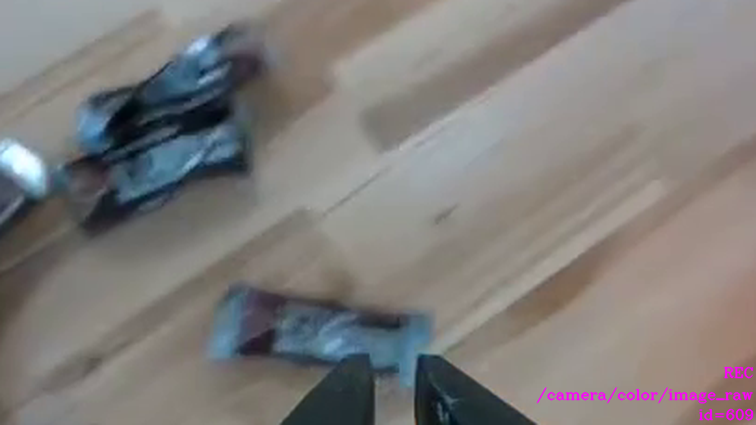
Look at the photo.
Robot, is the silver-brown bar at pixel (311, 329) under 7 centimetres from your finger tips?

no

